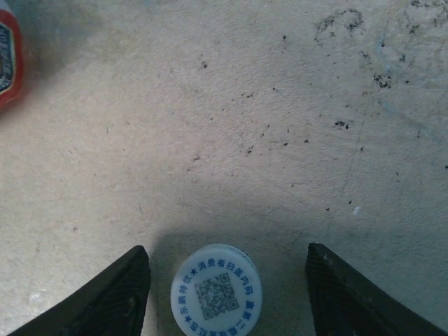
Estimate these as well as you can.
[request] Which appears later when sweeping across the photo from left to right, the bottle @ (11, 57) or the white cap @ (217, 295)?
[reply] the white cap
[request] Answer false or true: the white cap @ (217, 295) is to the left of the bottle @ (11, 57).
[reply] false
